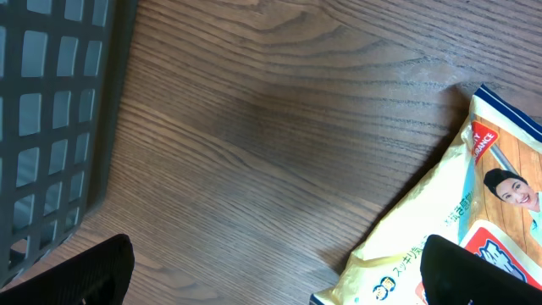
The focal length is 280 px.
how far left-right is the snack bag located at (471, 203) relative to the hand
Use centimeters. Tell me briefly.
=> Approximately 13.5 centimeters right.
The snack bag located at (471, 203): still ahead of the fingertips after they advance 10 centimeters in the direction they face? (yes/no)
=> no
